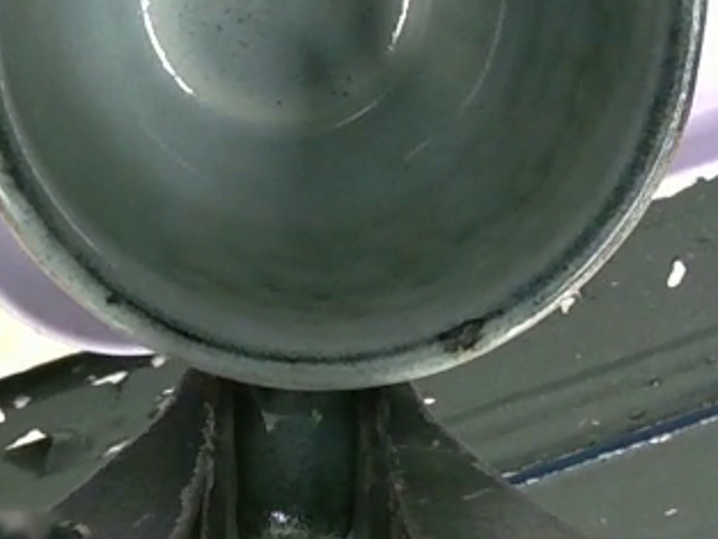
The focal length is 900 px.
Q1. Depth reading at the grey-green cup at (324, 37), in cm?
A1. 12.8 cm

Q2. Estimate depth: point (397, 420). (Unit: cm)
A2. 10.9 cm

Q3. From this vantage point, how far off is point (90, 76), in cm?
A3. 10.7 cm

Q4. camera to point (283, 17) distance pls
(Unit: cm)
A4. 12.6 cm

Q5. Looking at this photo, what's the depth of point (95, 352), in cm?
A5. 18.4 cm

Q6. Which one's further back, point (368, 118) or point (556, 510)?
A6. point (368, 118)

